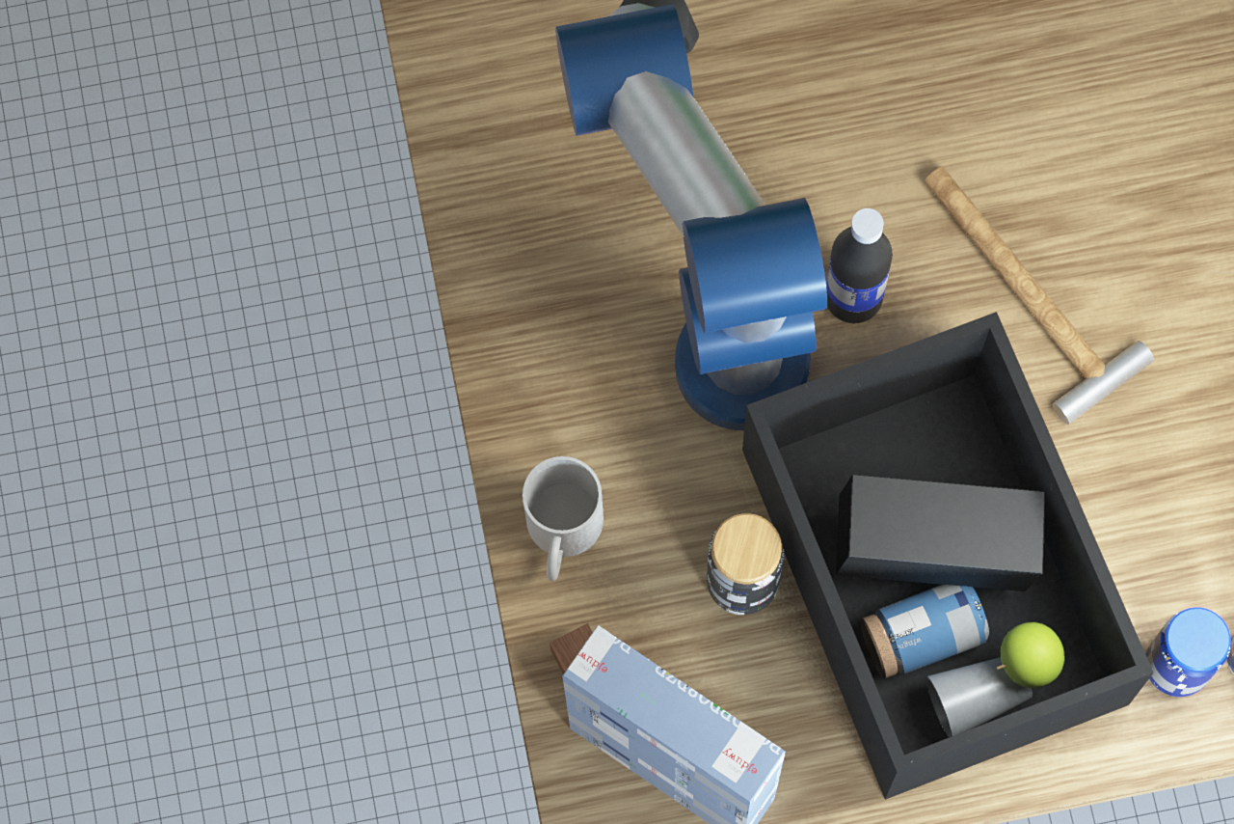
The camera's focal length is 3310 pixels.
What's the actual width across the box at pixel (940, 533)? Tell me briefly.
Around 0.10 meters across.
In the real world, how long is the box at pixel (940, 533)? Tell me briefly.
Somewhere around 0.20 meters.
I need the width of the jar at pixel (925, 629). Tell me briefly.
I'd say 0.07 meters.
